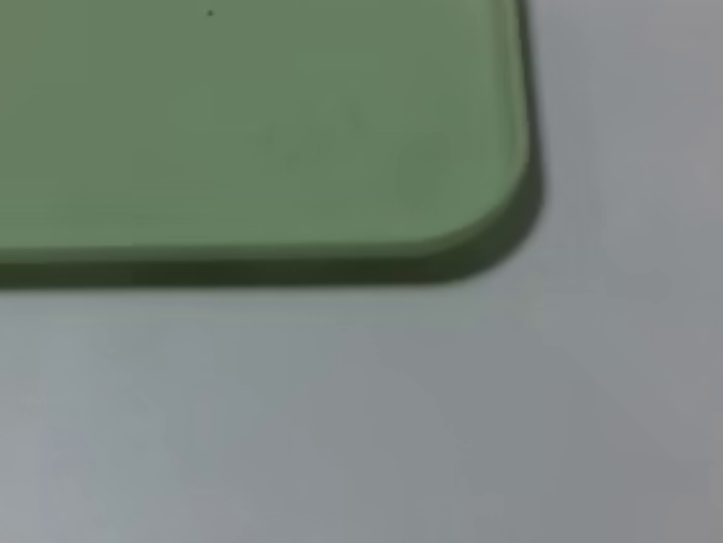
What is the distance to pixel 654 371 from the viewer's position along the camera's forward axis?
367 millimetres

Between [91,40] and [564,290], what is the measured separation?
0.14 meters

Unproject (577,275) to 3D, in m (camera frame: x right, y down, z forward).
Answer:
(0.051, 0.001, 0.378)

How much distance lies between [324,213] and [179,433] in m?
0.07

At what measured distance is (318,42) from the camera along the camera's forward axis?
1.333 feet

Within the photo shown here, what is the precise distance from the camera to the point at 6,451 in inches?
13.87

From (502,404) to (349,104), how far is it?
3.48 inches

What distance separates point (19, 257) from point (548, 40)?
0.15 meters

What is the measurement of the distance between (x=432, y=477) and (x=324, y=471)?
24 mm

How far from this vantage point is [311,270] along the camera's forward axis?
0.38m

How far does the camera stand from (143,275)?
376mm

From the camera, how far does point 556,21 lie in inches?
16.27

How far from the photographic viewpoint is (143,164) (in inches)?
15.20

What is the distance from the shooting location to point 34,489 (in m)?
0.35

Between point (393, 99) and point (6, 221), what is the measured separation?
102mm

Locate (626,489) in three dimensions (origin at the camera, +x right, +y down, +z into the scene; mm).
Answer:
(58, 48, 353)

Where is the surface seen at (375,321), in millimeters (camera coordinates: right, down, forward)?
(3, 12, 371)

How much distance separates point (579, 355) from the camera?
1.207 ft
